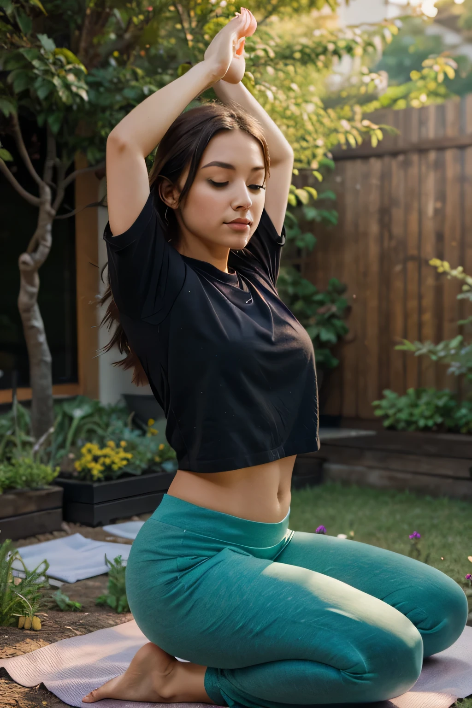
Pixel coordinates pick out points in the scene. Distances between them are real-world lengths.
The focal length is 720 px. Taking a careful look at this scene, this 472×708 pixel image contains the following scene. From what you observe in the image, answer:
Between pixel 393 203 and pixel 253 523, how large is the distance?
4198mm

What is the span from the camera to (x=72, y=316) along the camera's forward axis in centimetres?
509

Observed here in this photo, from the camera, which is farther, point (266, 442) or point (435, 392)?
point (435, 392)

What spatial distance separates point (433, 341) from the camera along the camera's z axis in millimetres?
5250

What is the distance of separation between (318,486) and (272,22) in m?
3.23

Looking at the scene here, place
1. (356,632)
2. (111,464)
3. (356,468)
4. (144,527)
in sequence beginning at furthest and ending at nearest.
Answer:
1. (356,468)
2. (111,464)
3. (144,527)
4. (356,632)

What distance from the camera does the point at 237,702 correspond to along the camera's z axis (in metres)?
1.67

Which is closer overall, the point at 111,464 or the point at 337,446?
the point at 111,464

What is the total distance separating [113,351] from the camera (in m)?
4.55

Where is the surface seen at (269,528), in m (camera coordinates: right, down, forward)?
(0.08, 0.42, 1.74)

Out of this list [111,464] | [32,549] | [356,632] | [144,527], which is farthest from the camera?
[111,464]

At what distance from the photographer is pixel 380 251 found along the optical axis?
549 centimetres

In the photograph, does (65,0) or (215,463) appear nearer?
(215,463)

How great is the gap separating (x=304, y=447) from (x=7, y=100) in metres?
2.34

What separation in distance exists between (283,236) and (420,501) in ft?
9.29

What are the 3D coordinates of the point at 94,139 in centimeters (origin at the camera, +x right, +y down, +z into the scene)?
(-79, -120, 404)

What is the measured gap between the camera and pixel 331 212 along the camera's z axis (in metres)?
5.53

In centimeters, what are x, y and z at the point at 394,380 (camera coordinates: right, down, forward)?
(118, 20, 540)

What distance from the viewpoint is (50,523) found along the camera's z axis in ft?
12.0

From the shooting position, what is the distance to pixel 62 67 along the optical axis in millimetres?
3371

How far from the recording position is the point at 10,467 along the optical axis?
369 cm

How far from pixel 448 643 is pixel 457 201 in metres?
3.85

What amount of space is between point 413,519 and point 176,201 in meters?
2.80
